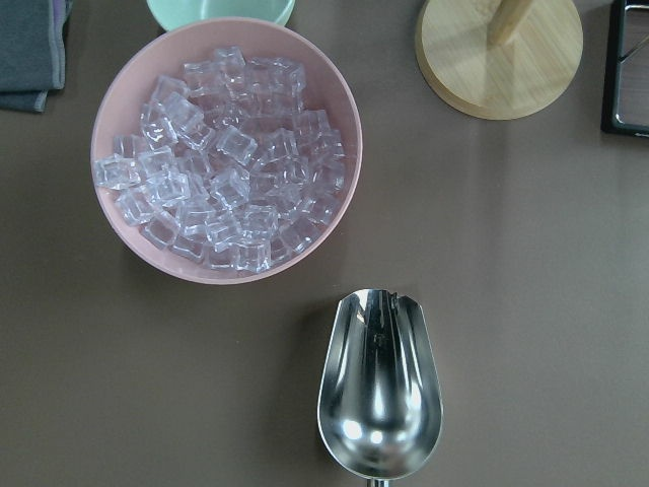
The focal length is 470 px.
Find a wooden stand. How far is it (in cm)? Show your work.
Pixel: (499, 60)
Endpoints: (418, 59), (579, 59)
Size in pixels = 579 - 418 = 161 px
Physical size: about 14.4 cm
Distance = focal length * physical size / size in pixels = 470 * 14.4 / 161 = 42.0 cm
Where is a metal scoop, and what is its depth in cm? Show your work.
Pixel: (379, 401)
Endpoints: (320, 388), (438, 388)
Size in pixels = 438 - 320 = 118 px
Physical size: about 9.4 cm
Distance = focal length * physical size / size in pixels = 470 * 9.4 / 118 = 37.4 cm
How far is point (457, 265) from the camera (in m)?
0.41
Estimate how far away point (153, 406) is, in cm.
41.4
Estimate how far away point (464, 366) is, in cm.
40.5
